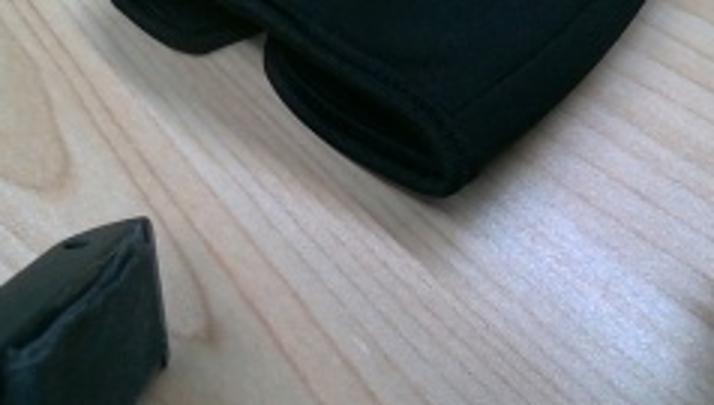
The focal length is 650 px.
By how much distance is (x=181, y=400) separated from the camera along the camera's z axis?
3.86 inches

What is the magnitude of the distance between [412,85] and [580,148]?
3.3 centimetres

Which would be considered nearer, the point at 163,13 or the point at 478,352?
the point at 478,352

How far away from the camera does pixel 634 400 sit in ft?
0.305

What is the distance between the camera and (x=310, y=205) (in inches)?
4.37

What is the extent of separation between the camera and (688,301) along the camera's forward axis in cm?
9.8

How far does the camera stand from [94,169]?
0.116 m

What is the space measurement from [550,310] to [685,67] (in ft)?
0.183

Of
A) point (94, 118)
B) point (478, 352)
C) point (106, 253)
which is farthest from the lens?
point (94, 118)

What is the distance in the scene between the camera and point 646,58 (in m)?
0.119

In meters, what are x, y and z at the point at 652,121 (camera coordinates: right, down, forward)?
(0.053, -0.015, 0.113)

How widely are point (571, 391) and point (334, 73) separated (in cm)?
6.1

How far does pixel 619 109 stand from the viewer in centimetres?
11.5

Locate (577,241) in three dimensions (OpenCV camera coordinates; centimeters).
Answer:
(3.6, 0.6, 10.4)

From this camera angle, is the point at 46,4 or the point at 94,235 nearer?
the point at 94,235

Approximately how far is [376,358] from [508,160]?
41 millimetres

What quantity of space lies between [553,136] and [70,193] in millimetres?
84

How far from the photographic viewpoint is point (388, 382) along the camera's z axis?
0.318ft

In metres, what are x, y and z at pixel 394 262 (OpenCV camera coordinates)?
(0.006, 0.010, 0.105)

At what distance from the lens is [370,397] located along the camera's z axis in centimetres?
9.6

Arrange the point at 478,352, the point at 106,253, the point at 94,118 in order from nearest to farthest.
the point at 106,253 < the point at 478,352 < the point at 94,118

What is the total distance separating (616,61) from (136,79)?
9.0cm
